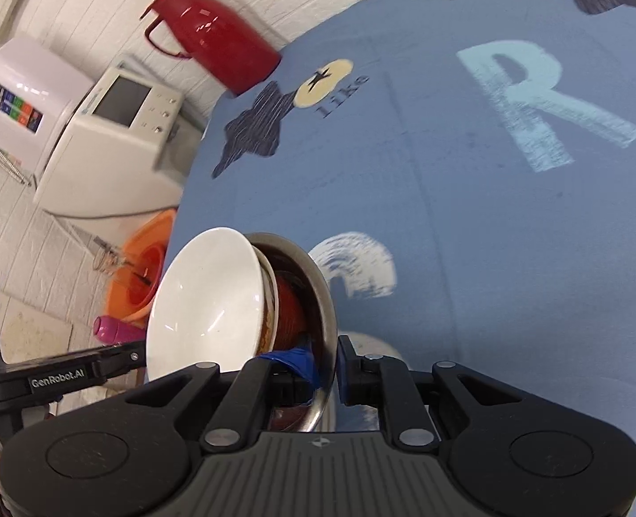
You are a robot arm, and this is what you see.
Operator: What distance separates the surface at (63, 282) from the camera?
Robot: 31.7 in
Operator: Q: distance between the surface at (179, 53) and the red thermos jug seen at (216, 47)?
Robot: 3.4 in
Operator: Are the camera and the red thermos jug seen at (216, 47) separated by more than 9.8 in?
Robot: yes
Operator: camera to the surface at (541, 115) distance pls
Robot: 8.7 in
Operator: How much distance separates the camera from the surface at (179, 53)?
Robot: 21.8 in
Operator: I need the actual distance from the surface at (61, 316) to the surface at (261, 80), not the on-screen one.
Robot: 34.1 in
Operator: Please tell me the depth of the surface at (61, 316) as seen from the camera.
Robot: 30.2 in
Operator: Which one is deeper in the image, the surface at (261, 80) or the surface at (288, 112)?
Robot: the surface at (261, 80)
